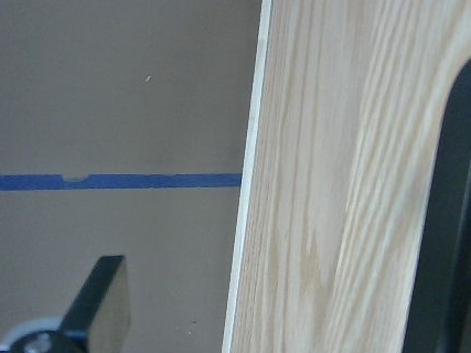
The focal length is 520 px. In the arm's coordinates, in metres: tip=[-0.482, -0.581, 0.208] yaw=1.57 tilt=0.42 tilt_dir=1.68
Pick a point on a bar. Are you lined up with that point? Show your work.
Bar: pixel (450, 213)
Where the gripper would land: (144, 158)
Error right in the picture ≈ 0.026 m
Error up in the picture ≈ 0.026 m, ignoring height (the point only appears below the landing spot because of the viewpoint)
Picture right, in the arm's axes = (cos(yaw), sin(yaw)) = (cos(1.57), sin(1.57)) = (0.001, 1.000)
Picture up, in the arm's axes = (-sin(yaw), cos(yaw)) = (-1.000, 0.001)
Move = error right × picture right + error up × picture up = 0.026 × (0.001, 1.000) + 0.026 × (-1.000, 0.001) = (-0.026, 0.026) m
Goal = tip + move = (-0.482, -0.581) + (-0.026, 0.026) = (-0.508, -0.555) m
Distance to move = √((-0.026)² + 0.026²) = 0.037 m
Lined up (within 0.02 m)? 0.037 ≥ 0.02, so no
